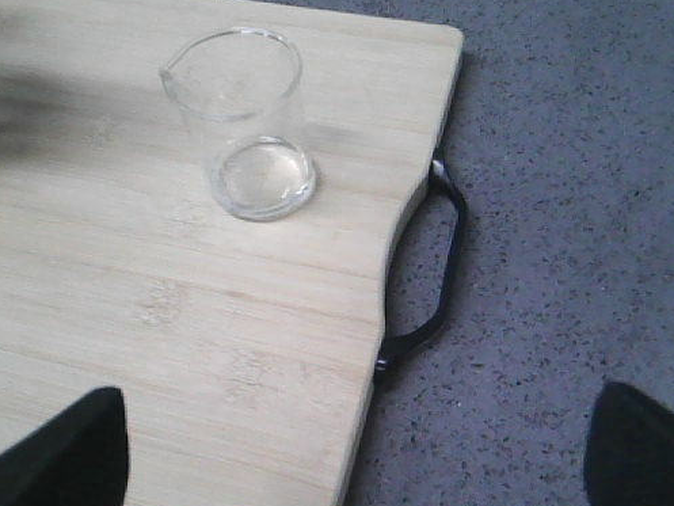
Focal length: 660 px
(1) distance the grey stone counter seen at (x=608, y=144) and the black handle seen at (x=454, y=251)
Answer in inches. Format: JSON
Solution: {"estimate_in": 4.0}
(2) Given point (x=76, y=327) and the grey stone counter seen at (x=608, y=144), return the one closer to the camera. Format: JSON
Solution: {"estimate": "point (x=76, y=327)"}
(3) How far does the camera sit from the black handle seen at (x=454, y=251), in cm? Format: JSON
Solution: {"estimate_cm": 26.6}
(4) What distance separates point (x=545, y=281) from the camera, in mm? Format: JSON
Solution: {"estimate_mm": 264}
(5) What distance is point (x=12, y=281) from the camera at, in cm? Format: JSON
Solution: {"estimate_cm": 26.1}
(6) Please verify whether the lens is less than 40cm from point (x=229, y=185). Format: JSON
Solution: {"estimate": true}
